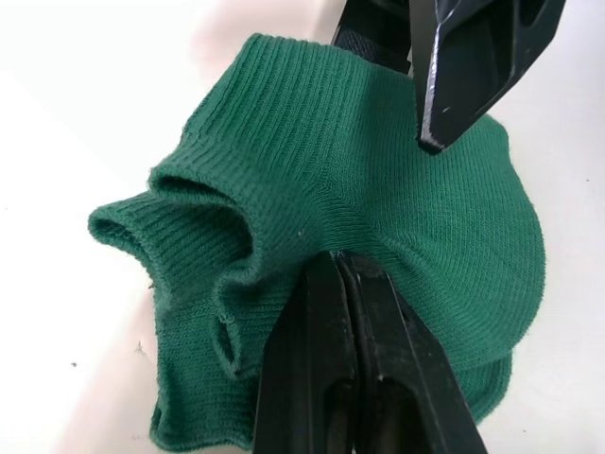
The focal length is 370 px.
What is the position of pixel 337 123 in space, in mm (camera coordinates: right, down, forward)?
(9, -27, 99)

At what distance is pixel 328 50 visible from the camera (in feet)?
0.337

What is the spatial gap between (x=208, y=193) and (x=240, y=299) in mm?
22

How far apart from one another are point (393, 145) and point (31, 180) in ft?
0.412

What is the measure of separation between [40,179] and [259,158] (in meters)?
0.096

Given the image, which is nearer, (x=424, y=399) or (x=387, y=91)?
(x=424, y=399)

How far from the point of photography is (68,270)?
114 mm

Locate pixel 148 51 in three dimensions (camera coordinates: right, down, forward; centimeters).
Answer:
(-6.9, -7.7, 16.5)

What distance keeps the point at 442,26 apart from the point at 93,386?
0.407 feet

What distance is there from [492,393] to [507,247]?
38 mm

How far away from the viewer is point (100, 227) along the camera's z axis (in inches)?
2.60

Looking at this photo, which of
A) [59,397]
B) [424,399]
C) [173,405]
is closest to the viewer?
[424,399]

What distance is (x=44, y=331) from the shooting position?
10.6cm

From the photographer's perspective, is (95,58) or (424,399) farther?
(95,58)

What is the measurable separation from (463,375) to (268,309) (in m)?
0.054

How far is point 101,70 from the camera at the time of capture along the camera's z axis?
16.1 centimetres

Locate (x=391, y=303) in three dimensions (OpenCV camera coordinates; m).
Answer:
(0.016, 0.014, 0.069)

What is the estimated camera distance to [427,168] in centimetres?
10.2

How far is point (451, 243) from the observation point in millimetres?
96

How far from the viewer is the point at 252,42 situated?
98 mm

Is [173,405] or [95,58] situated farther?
[95,58]

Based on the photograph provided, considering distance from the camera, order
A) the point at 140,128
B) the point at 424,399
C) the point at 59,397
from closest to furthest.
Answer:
the point at 424,399 → the point at 59,397 → the point at 140,128

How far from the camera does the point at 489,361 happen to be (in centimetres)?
9.3
